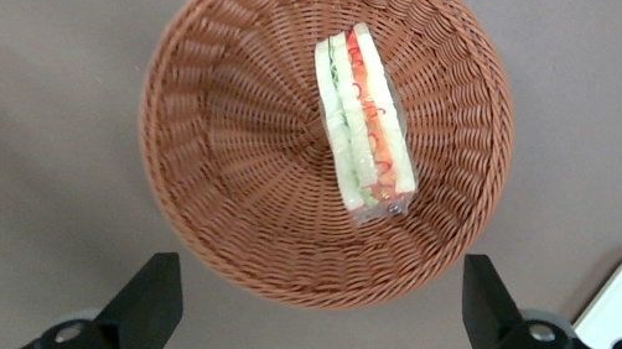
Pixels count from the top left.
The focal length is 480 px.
If this photo were flipped top-to-bottom, on which side would the basket located at column 208, row 151 appear, left or right?
(A) right
(B) left
-> B
Moving the basket located at column 208, row 151 which way, right or left, would make it less off-centre in the picture?
(A) right
(B) left
-> A
